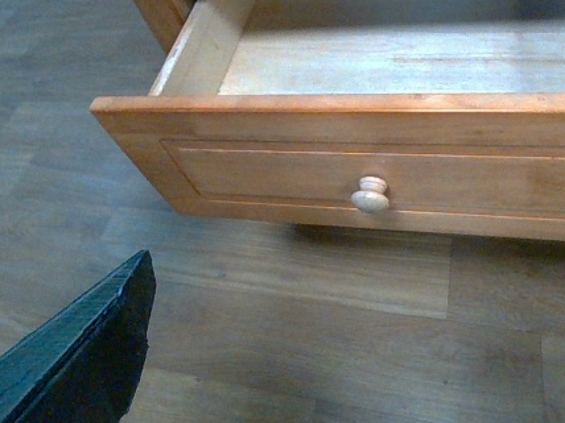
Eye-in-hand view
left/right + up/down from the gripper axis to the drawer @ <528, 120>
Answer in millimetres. 105 millimetres right; 58 millimetres down.
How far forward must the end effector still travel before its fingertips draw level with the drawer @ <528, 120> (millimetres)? 174 millimetres.
